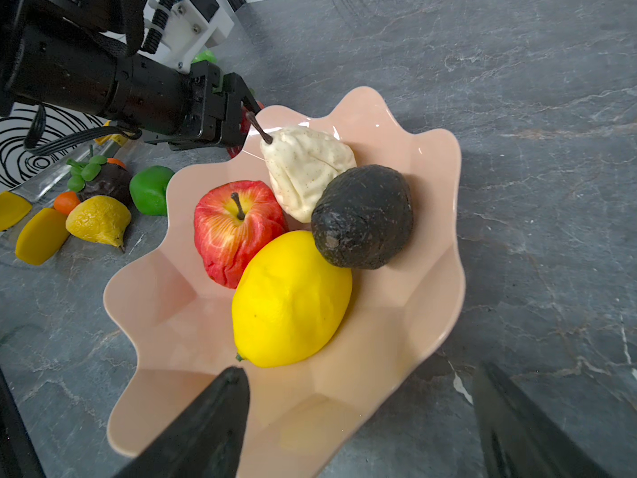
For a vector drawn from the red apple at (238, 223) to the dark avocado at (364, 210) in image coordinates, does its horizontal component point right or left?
right

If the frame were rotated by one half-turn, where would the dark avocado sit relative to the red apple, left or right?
left

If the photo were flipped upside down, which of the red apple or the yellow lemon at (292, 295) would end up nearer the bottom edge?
the red apple

